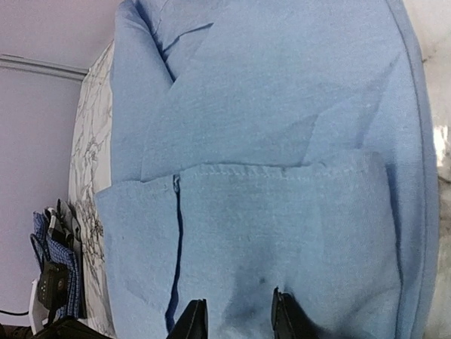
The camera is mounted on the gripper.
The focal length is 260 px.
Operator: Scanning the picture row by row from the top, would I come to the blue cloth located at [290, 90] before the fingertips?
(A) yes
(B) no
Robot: A
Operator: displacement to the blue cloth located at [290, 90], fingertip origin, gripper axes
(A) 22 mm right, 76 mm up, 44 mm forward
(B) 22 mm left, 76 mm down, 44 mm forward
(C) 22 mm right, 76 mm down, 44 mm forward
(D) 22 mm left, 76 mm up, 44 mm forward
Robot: A
